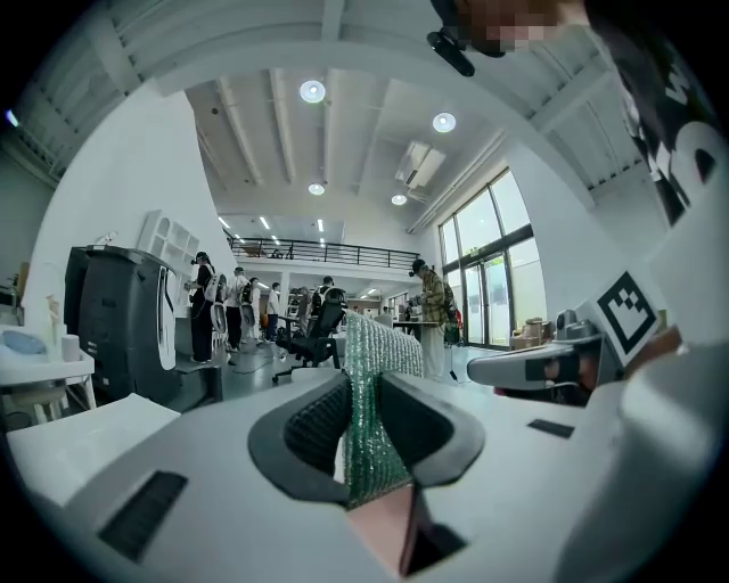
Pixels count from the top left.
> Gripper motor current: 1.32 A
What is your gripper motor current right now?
My gripper motor current is 1.32 A.
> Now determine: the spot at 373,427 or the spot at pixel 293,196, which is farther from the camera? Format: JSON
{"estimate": "spot at pixel 293,196"}
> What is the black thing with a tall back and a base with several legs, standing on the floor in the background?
An office chair
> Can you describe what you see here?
A gripper with dark curved jaws is around a shiny green and silver textured item in a bright, high-ceilinged workspace where several people are standing in the background.
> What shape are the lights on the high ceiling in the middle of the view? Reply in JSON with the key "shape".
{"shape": "round"}
